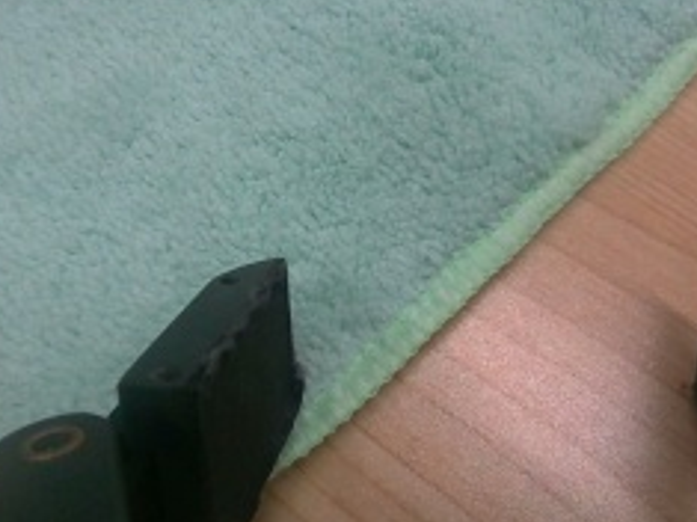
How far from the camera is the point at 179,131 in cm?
11.7

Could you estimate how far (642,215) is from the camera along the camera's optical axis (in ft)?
0.366

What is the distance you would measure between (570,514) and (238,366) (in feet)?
0.185

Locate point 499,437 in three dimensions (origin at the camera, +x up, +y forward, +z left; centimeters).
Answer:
(-2.8, 10.0, -2.4)

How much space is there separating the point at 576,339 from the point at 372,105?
0.182 feet

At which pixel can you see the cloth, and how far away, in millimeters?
[182, 90], 122 millimeters

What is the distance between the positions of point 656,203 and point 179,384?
89 mm

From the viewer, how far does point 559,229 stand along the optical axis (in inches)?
4.44

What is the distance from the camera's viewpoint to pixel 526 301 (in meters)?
0.108

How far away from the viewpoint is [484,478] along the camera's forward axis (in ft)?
0.321

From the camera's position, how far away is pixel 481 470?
0.099m

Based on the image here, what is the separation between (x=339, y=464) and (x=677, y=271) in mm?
66

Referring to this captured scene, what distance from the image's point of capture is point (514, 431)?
0.100m

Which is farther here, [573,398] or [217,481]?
[573,398]

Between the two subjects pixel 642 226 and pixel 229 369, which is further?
pixel 642 226

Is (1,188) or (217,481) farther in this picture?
(1,188)

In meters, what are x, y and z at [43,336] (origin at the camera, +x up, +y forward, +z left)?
(-0.013, 0.118, 0.051)

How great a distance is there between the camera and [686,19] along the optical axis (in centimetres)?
12.8
